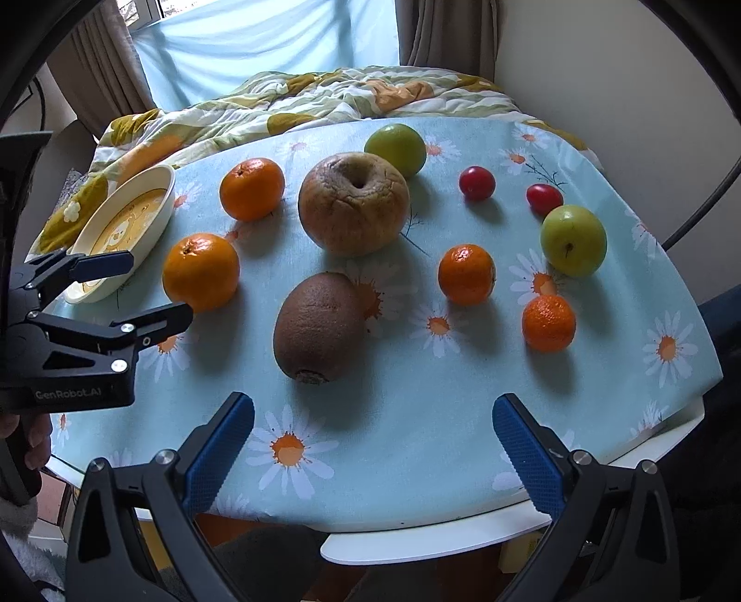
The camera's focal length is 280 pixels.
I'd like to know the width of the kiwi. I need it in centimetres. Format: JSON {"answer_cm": 4.7}
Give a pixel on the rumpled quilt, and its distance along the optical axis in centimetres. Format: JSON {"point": [324, 102], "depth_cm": 69.8}
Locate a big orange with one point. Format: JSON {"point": [202, 271]}
